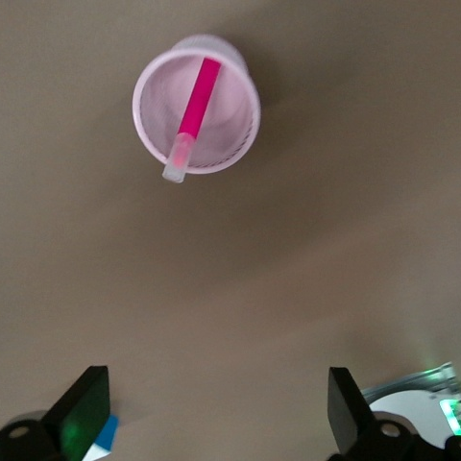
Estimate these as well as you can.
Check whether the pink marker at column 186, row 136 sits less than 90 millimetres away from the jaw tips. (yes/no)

no

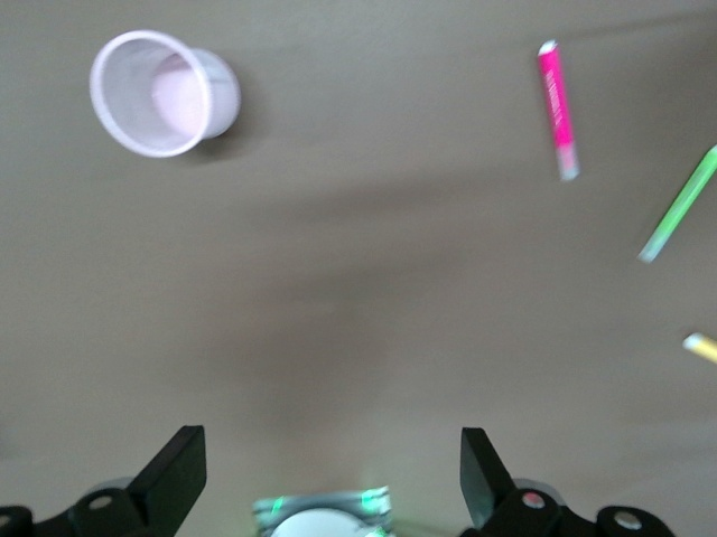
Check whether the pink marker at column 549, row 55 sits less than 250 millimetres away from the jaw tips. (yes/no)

no

